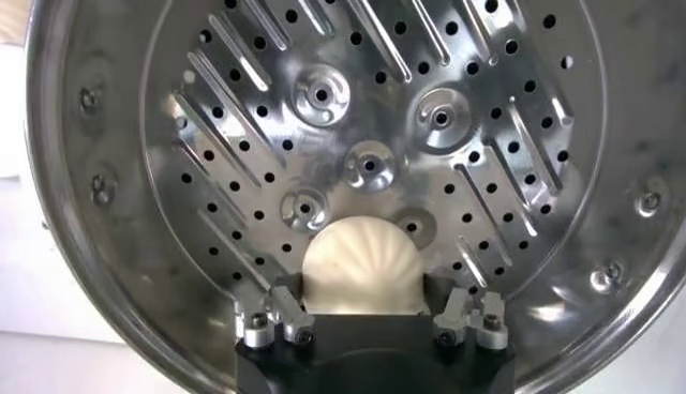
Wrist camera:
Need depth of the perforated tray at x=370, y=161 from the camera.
About 8.7 inches.

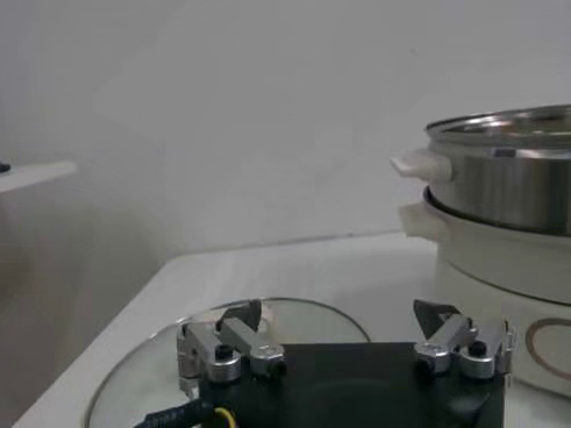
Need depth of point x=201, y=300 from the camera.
About 22.3 inches.

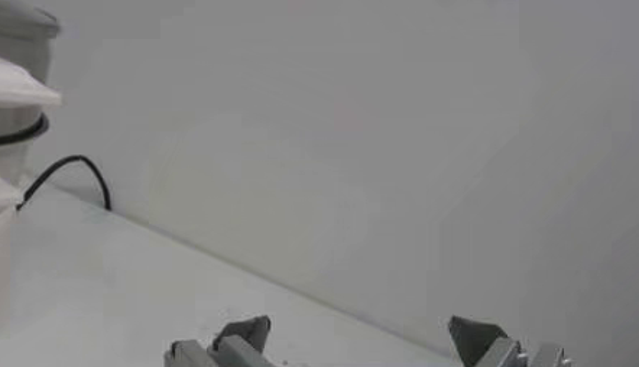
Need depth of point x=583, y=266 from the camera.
About 18.4 inches.

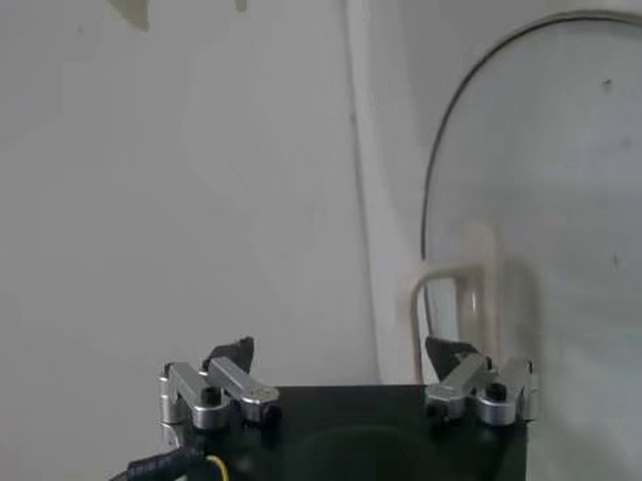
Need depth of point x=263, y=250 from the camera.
About 22.3 inches.

